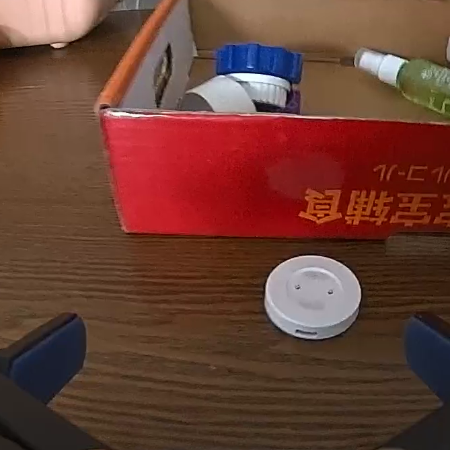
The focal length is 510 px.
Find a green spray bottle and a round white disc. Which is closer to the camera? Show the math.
Green spray bottle: at (425, 82), depth ~ 34.1 cm
Round white disc: at (312, 295), depth ~ 20.7 cm
Comparison: 20.7 < 34.1
Closer to the camera: round white disc
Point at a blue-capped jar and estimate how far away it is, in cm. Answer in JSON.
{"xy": [258, 68], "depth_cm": 29.1}
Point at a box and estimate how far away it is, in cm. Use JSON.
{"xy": [385, 183], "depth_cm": 22.0}
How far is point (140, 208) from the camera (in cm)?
23.6
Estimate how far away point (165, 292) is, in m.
0.221
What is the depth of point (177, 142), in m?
0.209
